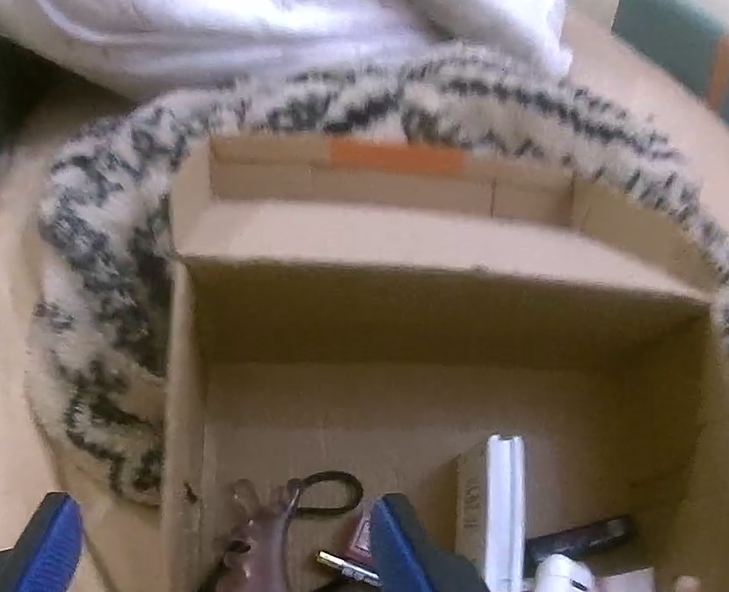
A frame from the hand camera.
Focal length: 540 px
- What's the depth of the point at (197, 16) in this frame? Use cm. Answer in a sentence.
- Measured from the camera, the point at (197, 16) is 45.2 centimetres away.
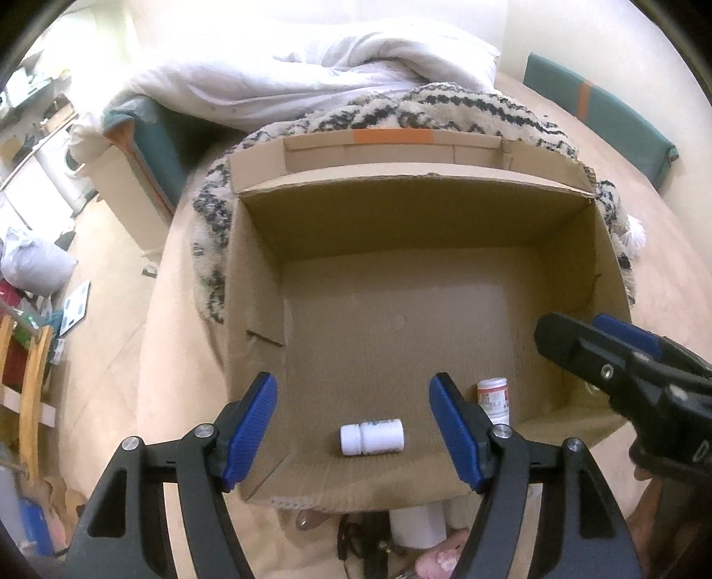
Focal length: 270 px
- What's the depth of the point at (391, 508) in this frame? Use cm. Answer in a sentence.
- Measured from the camera, the point at (391, 508) is 10.7 centimetres away.
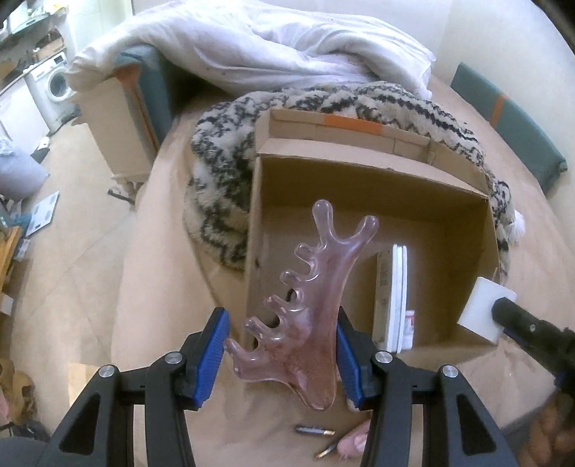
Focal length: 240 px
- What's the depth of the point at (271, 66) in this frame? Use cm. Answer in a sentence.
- Measured from the camera, the point at (271, 66) is 42.1 centimetres away.
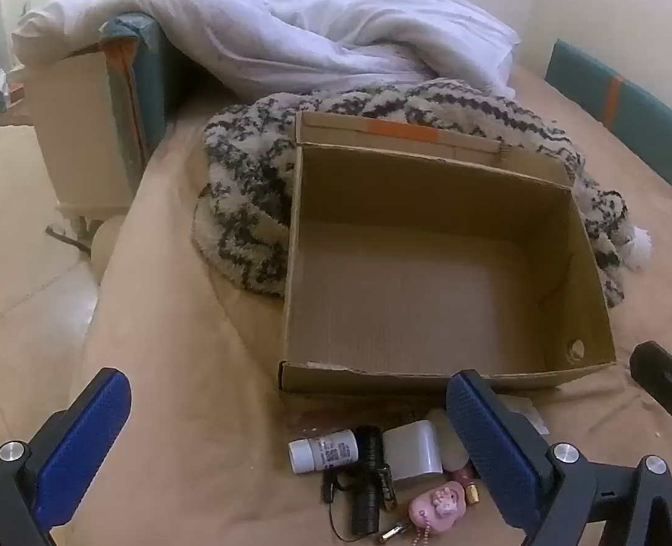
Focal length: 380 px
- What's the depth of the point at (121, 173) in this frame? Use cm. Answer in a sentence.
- Measured from the camera, the point at (121, 173) is 78.0 centimetres away.
